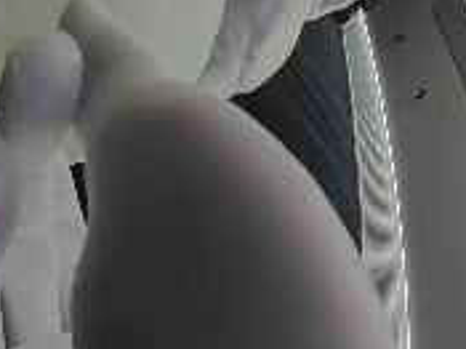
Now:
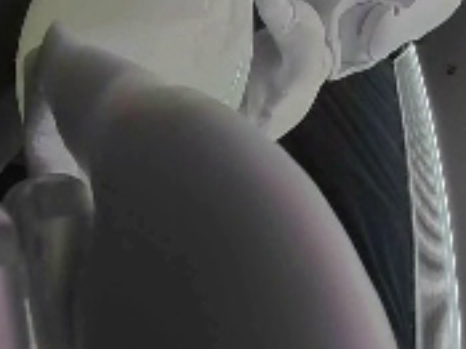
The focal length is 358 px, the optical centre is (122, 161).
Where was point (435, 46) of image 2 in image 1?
[386, 12]
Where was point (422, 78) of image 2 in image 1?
[369, 41]
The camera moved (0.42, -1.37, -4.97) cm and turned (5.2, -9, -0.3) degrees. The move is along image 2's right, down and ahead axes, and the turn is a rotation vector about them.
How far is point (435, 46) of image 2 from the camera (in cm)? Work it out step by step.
In image 1: (386, 12)
Lens distortion: too large to triangulate
Depth ≈ 185.3 cm
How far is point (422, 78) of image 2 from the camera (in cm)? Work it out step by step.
In image 1: (369, 41)
Lens distortion: too large to triangulate
Depth ≈ 185.3 cm
